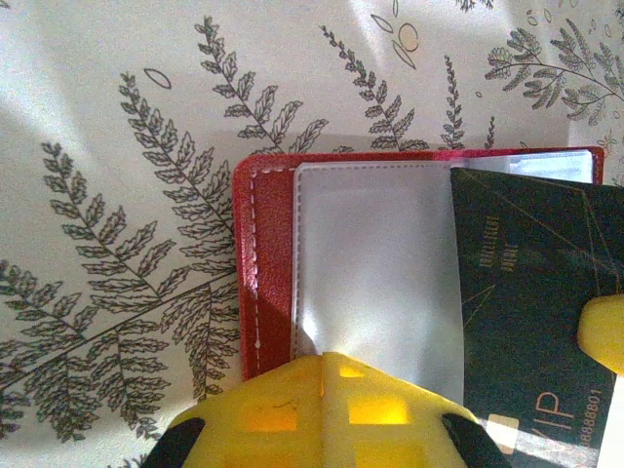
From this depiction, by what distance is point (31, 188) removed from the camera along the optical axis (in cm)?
6.4

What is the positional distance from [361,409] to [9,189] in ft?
0.239

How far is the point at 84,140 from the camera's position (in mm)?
67

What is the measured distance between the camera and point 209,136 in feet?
0.257

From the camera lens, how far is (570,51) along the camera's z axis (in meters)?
0.147

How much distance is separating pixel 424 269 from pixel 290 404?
2.18 inches

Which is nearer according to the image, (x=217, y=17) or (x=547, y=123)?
(x=217, y=17)

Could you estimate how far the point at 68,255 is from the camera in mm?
68

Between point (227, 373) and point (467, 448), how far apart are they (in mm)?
53

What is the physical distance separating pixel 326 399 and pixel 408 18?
0.098 metres

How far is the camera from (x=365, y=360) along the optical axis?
100 millimetres

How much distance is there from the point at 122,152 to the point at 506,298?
10.2 centimetres

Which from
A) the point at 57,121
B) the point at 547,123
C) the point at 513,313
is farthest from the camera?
the point at 547,123

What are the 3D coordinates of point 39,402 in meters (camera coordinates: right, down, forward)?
(-0.050, 0.030, 0.068)

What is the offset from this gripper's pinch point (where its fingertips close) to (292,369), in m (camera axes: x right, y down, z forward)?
(-0.007, -0.005, -0.011)

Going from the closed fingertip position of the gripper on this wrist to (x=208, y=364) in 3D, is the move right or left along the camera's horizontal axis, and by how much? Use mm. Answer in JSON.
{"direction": "left", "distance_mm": 25}

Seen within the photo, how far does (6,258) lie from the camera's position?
6.3 centimetres

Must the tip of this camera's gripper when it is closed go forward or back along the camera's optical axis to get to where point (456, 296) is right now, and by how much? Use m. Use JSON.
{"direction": "forward", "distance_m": 0.020}

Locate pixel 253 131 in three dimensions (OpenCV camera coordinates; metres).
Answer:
(-0.014, -0.023, 0.083)

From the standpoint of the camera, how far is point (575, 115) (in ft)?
0.507

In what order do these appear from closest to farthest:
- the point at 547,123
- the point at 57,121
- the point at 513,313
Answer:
the point at 57,121, the point at 513,313, the point at 547,123

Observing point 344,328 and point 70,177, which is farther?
point 344,328

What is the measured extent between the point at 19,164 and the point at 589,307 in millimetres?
128

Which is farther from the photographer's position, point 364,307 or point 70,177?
point 364,307

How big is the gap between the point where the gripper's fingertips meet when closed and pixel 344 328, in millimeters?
12

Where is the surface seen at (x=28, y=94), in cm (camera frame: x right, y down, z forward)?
(-4.7, -2.3, 6.2)

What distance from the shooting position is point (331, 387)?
0.239 feet
